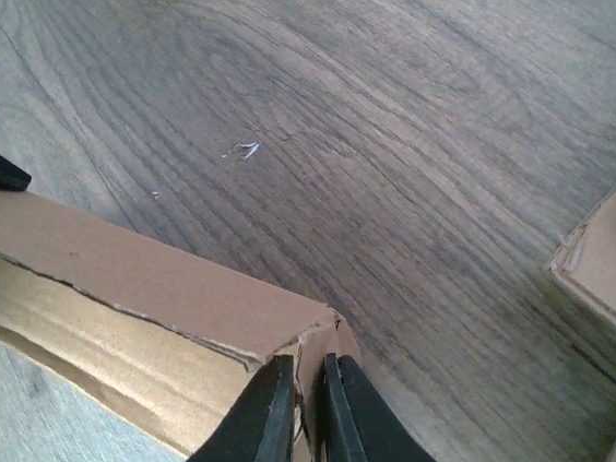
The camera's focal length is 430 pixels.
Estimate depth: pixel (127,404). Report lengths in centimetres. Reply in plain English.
About 12.0 centimetres from the camera.

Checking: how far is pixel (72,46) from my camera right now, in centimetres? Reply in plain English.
I'd say 31.9 centimetres.

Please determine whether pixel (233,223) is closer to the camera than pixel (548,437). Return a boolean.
False

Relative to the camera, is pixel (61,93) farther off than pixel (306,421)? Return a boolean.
True

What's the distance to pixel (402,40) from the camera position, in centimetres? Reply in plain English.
I'd say 26.1 centimetres.

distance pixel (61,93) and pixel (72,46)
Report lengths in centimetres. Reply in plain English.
Best guess: 4.5 centimetres.

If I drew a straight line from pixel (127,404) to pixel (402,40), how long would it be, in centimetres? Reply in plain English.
That's roughly 24.4 centimetres.

